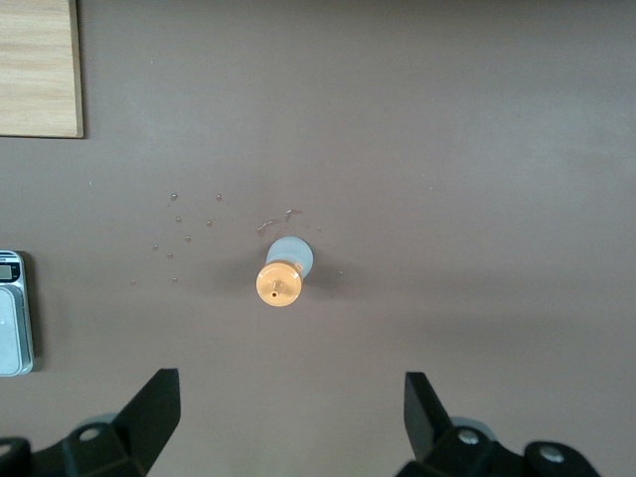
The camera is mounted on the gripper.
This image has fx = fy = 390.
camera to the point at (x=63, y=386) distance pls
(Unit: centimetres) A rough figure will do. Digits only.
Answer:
65
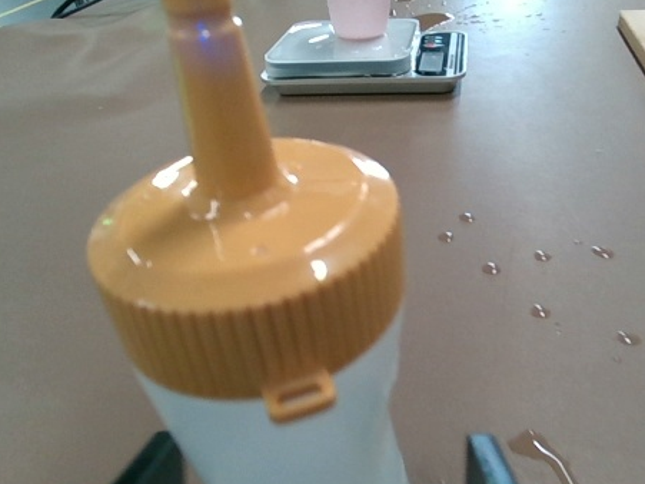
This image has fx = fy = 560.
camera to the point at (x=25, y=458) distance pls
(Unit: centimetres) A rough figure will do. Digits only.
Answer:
25
